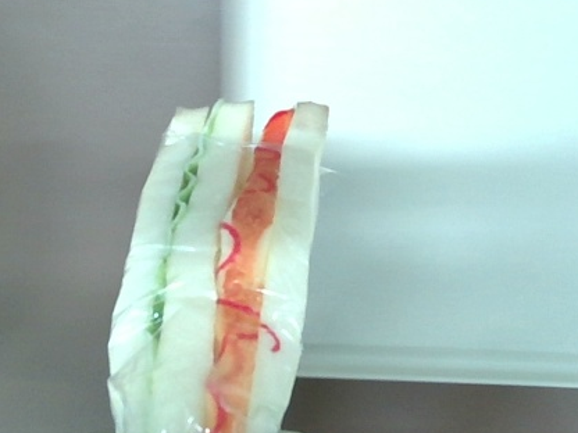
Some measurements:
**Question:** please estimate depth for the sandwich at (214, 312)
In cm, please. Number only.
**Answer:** 11.8

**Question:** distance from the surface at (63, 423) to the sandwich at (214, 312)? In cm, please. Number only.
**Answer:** 30.6

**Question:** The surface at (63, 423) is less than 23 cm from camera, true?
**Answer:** No.

